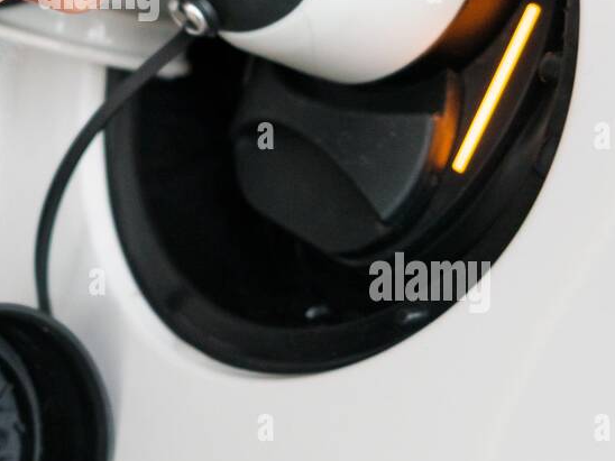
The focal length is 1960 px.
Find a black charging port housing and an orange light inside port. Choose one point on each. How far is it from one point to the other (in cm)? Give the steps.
Black charging port housing: at (361, 144), depth ≈ 50.1 cm
Orange light inside port: at (496, 88), depth ≈ 47.6 cm
Offset in the image plane ≈ 3.3 cm
Depth offset = 50.1 - 47.6 = 2.5 cm
Total distance = √(offset in the image plane² + depth offset²) = √(3.3² + 2.5²) = 4.1 cm
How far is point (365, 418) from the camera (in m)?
0.441
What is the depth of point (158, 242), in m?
0.536
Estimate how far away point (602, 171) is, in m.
0.404
